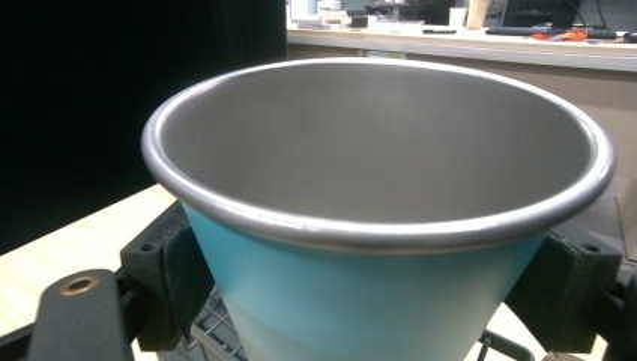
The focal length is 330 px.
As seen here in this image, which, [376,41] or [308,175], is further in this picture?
[376,41]

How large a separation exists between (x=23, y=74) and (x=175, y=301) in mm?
1019

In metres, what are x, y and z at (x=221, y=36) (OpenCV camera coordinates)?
(-0.343, -0.511, 1.160)

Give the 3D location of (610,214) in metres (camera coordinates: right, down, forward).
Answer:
(1.402, 0.164, 1.553)

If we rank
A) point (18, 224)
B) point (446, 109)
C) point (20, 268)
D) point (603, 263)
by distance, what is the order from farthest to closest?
point (18, 224)
point (20, 268)
point (446, 109)
point (603, 263)

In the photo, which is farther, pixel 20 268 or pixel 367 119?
pixel 20 268

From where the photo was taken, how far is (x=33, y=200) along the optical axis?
0.856m

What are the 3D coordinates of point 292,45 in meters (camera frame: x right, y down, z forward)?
(-0.140, -0.731, 1.775)

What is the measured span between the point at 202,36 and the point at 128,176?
529 mm

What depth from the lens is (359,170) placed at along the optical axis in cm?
13.5

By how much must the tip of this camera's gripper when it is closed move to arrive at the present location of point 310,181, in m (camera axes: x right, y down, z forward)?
(-0.012, -0.006, 0.022)

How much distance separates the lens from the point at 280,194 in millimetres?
126

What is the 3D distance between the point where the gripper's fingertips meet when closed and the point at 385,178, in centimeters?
2.7

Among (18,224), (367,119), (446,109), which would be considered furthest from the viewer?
(18,224)

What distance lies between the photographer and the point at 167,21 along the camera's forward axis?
1016mm

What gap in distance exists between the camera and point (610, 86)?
111.3cm

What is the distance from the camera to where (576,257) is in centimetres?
6.5

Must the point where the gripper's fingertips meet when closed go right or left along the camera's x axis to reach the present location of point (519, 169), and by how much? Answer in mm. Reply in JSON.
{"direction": "right", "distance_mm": 42}

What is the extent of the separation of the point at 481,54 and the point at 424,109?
136.5cm

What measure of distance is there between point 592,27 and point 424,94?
6.135 feet

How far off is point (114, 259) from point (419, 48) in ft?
4.510

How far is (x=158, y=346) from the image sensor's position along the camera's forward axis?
0.073 metres

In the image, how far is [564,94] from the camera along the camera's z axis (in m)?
1.199

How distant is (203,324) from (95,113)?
89.9 cm

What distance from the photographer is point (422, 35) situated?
1.423 m

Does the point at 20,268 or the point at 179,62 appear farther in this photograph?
the point at 179,62

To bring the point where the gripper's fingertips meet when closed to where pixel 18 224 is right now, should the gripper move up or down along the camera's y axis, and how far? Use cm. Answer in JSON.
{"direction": "down", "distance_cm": 11.0}
